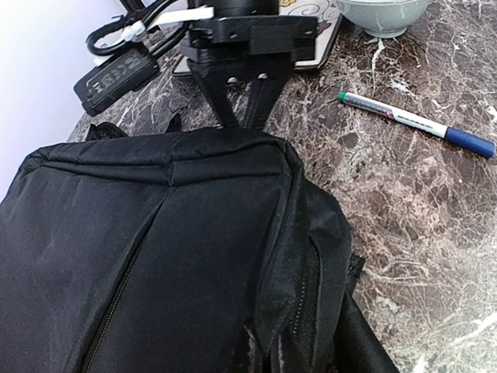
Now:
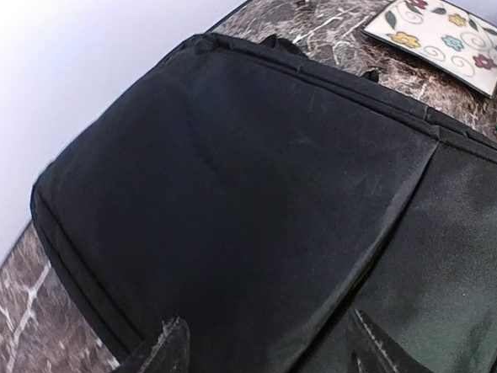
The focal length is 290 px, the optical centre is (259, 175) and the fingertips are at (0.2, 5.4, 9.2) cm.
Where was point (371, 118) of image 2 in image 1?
[106, 191]
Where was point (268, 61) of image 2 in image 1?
[64, 161]
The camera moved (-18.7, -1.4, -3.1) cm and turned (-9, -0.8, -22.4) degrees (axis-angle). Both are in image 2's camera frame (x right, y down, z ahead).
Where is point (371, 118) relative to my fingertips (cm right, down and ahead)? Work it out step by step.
Same point in image 1: (106, 191)
Lens distortion: too large to triangulate
Depth by eye ≈ 21.8 cm
Right of the camera ≈ 9.0 cm
Down from the camera ≈ -4.6 cm
Offset = (right, down, depth) − fingertips = (9.0, -4.6, 21.8) − (0.2, 5.4, 9.2) = (8.8, -10.0, 12.6) cm
Between the fingers? no
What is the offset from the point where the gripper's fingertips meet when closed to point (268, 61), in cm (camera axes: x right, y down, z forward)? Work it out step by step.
Same point in image 1: (64, 161)
Lens distortion: too large to triangulate
Depth by eye ≈ 27.6 cm
Right of the camera ≈ 0.9 cm
Down from the camera ≈ -11.5 cm
Offset = (right, down, depth) − fingertips = (0.9, -11.5, 27.6) − (0.2, 5.4, 9.2) = (0.7, -16.9, 18.4) cm
Between the fingers? no
